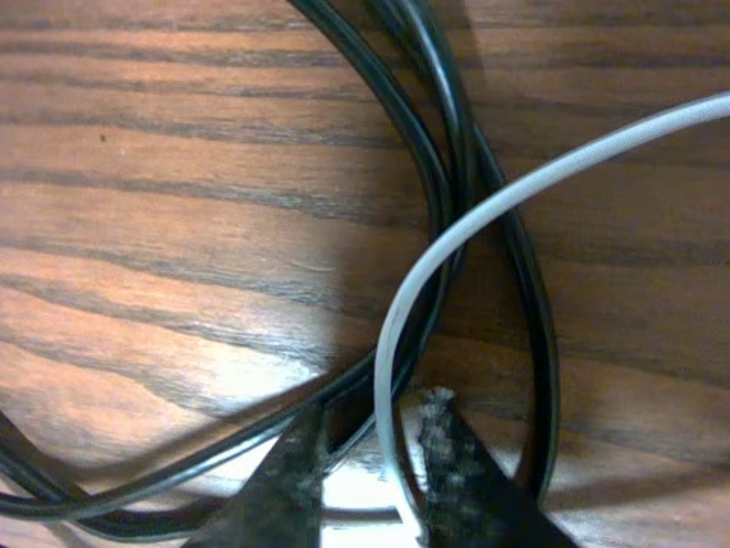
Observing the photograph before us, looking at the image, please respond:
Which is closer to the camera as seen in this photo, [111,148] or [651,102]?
[651,102]

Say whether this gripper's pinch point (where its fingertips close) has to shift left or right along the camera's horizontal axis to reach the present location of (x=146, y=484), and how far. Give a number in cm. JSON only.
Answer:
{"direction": "left", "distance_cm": 4.9}

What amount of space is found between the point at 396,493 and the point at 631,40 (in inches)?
3.72

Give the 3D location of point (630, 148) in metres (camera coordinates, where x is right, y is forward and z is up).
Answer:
(0.045, 0.084, 0.022)

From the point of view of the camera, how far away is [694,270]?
0.280 feet

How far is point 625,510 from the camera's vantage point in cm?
9.4

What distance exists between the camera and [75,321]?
0.367 ft

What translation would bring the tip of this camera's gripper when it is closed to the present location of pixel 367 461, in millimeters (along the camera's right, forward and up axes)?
(1, 8, -5)

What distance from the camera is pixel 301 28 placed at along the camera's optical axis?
9.2cm

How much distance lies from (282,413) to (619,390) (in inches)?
2.61

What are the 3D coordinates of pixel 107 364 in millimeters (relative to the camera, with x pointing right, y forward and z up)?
(-59, 112, -21)

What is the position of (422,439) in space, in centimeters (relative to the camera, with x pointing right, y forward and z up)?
(1.1, 9.9, -3.3)

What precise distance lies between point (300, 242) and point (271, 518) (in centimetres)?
5.3

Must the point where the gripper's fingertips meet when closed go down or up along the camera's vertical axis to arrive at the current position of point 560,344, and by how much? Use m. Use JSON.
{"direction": "up", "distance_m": 0.021}

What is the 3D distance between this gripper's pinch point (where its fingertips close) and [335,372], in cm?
1.7

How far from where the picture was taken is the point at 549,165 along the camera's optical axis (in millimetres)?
87

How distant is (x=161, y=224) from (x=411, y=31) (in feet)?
0.206

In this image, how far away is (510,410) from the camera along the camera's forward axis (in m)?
0.095

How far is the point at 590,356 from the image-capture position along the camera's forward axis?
91mm

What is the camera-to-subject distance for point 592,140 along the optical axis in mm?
85

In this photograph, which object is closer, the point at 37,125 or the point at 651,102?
the point at 651,102

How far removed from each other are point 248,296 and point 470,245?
0.046 meters

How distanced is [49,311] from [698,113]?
0.137 meters

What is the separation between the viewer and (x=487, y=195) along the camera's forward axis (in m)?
0.088

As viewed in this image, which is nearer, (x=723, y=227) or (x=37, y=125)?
(x=723, y=227)
